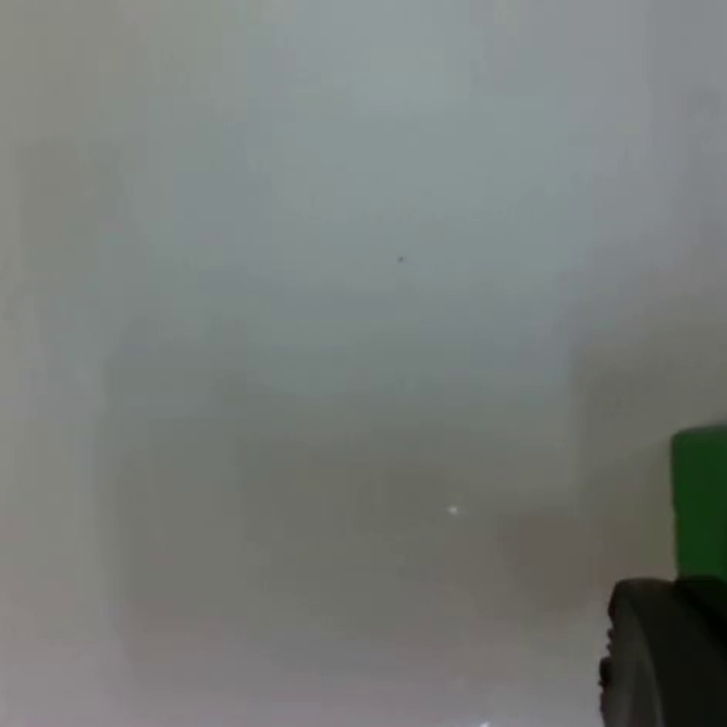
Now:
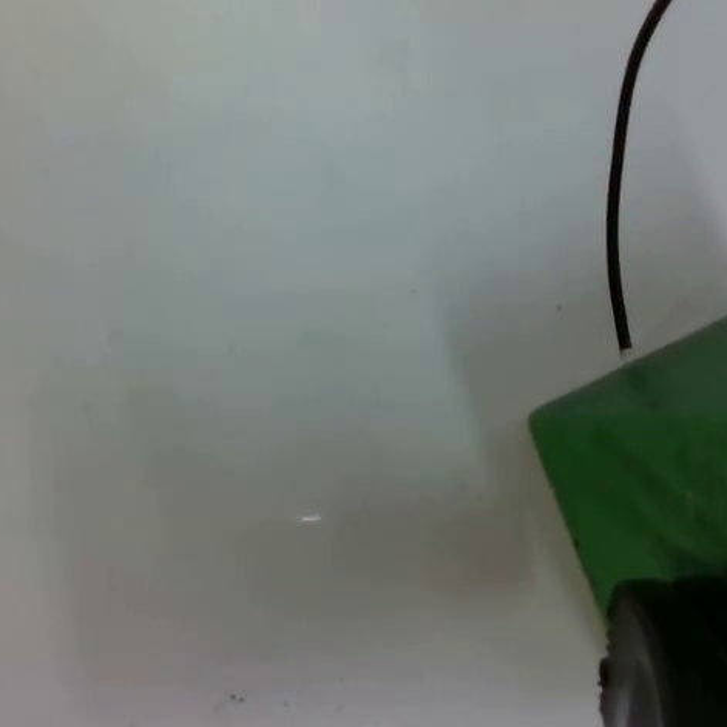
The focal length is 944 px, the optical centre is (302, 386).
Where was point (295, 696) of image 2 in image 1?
out of view
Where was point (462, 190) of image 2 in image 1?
out of view
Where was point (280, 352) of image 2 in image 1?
out of view
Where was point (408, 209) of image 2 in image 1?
out of view
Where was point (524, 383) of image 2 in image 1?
out of view
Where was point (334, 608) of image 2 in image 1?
out of view
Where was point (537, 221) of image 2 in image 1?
out of view
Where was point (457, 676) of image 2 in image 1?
out of view
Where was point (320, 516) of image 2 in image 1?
out of view
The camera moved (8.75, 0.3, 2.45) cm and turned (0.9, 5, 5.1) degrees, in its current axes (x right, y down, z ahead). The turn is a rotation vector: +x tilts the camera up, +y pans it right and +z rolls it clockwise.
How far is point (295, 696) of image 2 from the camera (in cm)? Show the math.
Same point in image 1: out of view, so can't triangulate
Depth by eye ≈ 14.3 cm
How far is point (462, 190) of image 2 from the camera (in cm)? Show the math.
Same point in image 1: out of view, so can't triangulate
Depth by eye ≈ 15.4 cm
